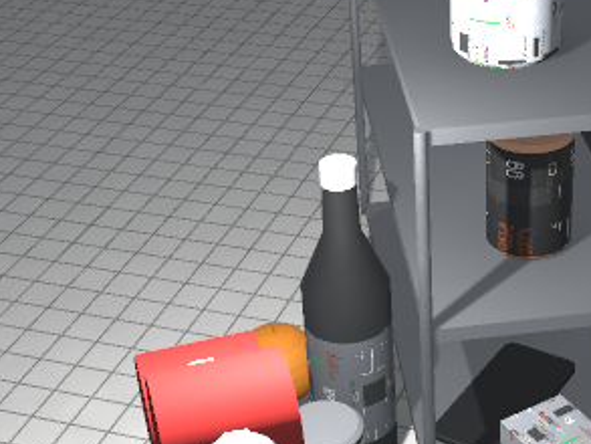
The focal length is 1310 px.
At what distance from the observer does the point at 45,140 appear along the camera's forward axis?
5.873 feet

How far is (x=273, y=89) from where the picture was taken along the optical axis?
6.153 feet

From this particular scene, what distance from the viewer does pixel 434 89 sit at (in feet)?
3.269

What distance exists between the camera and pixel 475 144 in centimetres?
129.1
